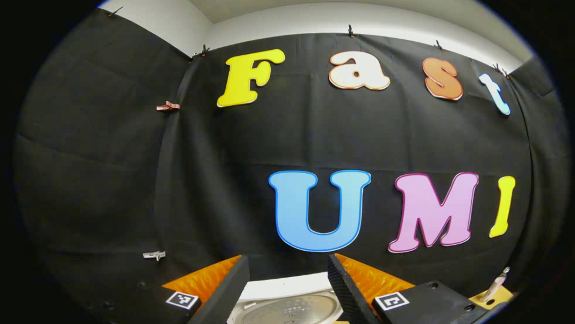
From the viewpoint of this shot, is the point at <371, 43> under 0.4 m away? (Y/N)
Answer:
N
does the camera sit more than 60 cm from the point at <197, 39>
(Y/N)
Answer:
Y
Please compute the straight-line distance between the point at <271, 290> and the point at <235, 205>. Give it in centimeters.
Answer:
approx 43.9 cm
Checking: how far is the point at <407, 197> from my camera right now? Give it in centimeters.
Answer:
Its depth is about 48.6 cm.
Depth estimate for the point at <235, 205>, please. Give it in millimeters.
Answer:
The camera is 606 mm from the point at <235, 205>.
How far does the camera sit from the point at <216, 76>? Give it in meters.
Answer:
Somewhere near 0.758 m.
